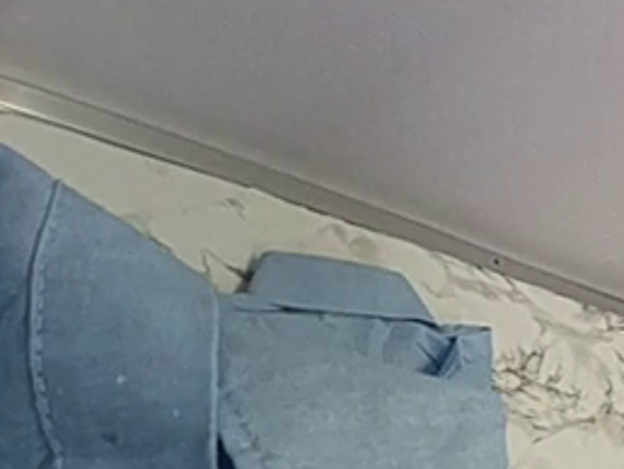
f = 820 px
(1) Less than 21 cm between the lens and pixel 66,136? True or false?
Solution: false
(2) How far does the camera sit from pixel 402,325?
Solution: approx. 56.1 cm
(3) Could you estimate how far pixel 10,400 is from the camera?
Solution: approx. 12.5 cm
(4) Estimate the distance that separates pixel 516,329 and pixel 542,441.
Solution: approx. 9.8 cm
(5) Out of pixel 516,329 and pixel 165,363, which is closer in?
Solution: pixel 165,363
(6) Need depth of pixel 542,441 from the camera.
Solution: approx. 63.3 cm
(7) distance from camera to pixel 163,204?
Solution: approx. 51.4 cm
